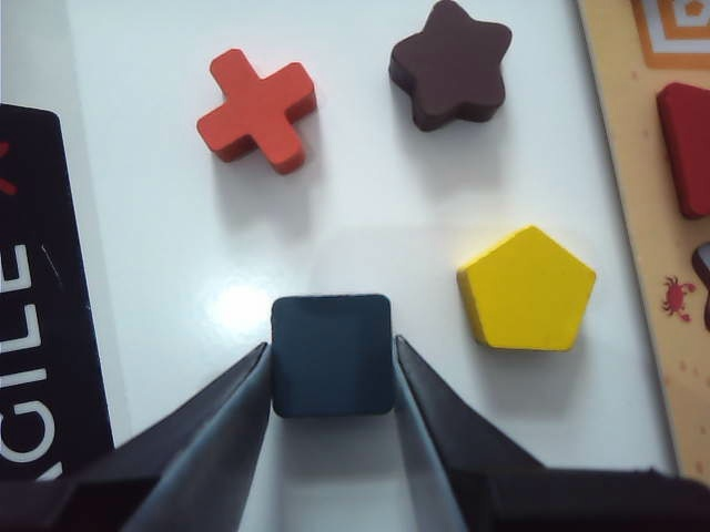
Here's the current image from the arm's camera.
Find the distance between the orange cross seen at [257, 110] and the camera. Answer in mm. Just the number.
137
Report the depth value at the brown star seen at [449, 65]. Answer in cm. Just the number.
13.9
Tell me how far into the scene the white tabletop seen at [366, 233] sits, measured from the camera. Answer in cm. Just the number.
14.9
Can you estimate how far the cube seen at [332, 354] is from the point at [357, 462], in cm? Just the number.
3.7
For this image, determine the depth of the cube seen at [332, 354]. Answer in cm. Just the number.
13.2
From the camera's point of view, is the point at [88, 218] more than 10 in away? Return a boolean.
False
